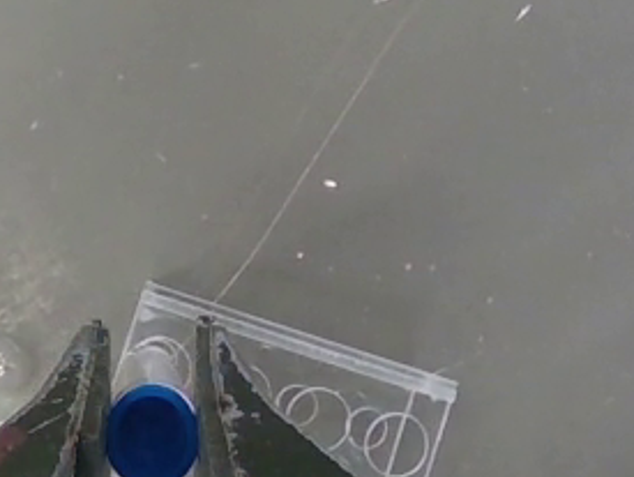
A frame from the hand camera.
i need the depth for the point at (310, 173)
approximately 24.2 centimeters
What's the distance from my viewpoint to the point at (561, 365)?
approximately 25.3 centimeters
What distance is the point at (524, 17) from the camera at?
approximately 25.6 centimeters
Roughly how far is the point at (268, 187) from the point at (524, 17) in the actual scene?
approximately 8.5 centimeters
